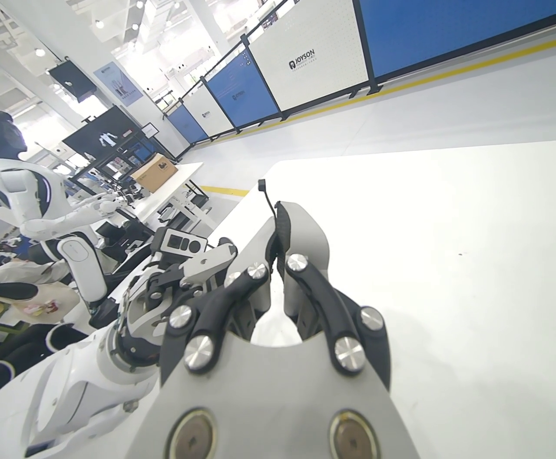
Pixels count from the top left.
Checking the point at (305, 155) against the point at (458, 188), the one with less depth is the point at (458, 188).
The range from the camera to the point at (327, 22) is 6 ft.
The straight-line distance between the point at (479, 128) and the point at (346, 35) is 5 ft.
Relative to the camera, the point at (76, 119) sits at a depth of 11 ft.
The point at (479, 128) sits 4 ft from the camera.
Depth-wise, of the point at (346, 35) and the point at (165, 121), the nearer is the point at (346, 35).
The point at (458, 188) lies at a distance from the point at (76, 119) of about 17 ft.
